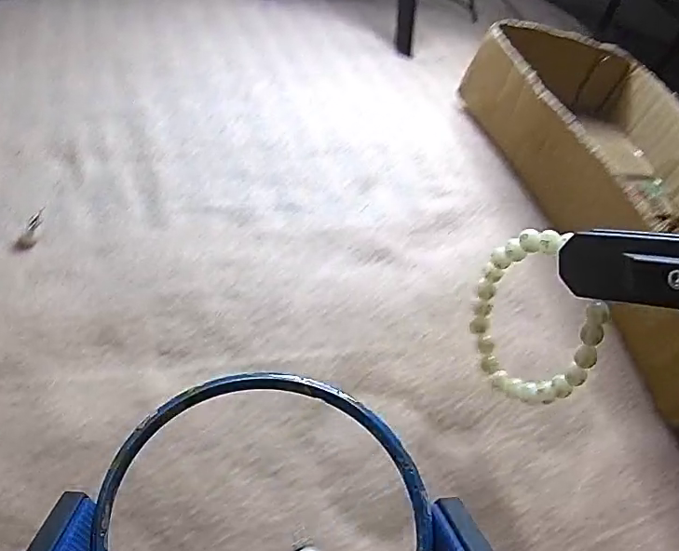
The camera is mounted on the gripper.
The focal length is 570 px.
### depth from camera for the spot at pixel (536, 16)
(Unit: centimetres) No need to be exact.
The distance from the camera to the spot at pixel (536, 16) is 59 cm.

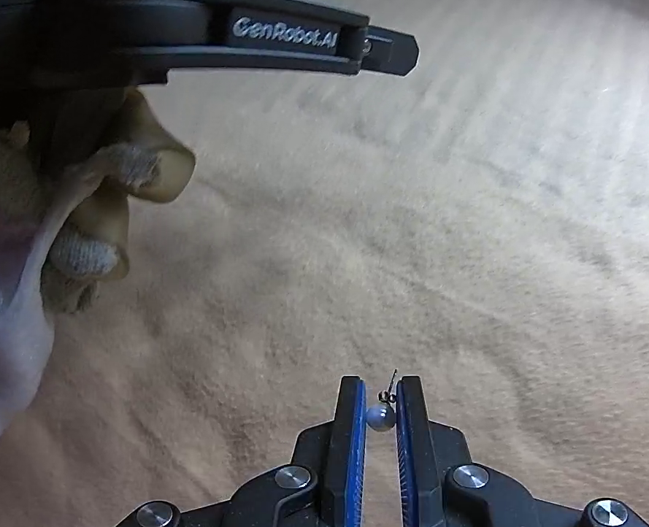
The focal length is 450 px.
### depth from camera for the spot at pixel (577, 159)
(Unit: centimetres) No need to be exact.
The distance from the camera to the spot at pixel (577, 159) is 21 cm.

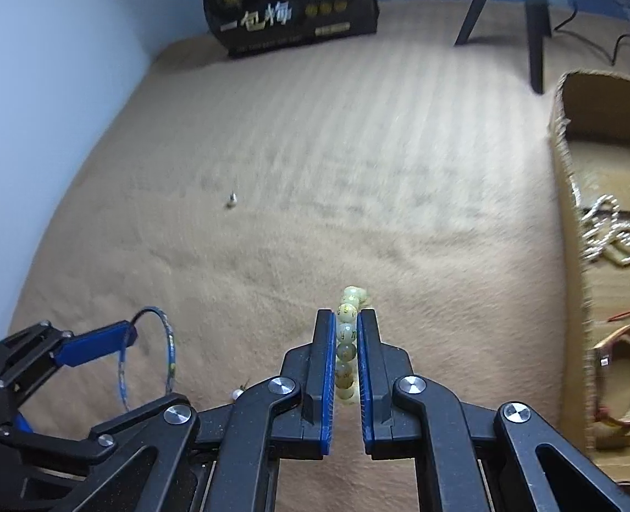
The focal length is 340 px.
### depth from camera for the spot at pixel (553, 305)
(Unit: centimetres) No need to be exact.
The distance from the camera to the spot at pixel (553, 305) is 17 cm.

